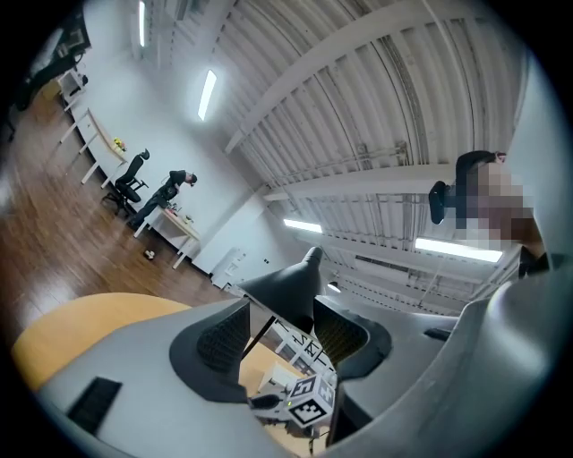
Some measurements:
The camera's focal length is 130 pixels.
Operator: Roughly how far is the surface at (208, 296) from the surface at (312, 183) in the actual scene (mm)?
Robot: They're about 2903 millimeters apart.
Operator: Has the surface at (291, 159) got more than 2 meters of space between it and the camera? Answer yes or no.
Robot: Yes.
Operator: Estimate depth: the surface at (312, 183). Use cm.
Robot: I'd say 242.0 centimeters.
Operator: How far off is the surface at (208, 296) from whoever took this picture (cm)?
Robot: Approximately 217.8 centimeters.
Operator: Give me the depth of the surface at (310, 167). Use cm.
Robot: Maybe 239.4 centimeters.
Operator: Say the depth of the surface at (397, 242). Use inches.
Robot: It's about 88.7 inches away.
